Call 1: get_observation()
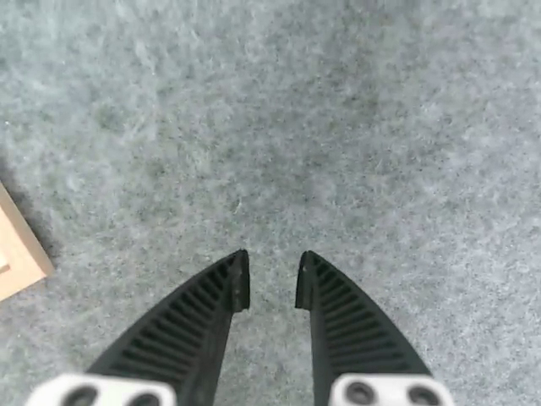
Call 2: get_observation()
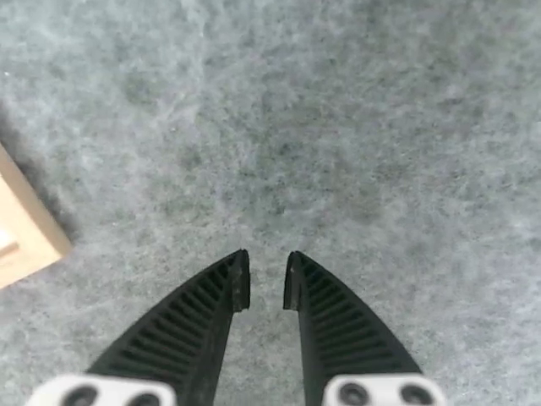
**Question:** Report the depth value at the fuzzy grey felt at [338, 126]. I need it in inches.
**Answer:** Maybe 4.9 inches.

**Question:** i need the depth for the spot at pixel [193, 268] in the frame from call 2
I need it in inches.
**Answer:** Somewhere near 5.6 inches.

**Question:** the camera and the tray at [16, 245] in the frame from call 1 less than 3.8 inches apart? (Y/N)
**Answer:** N

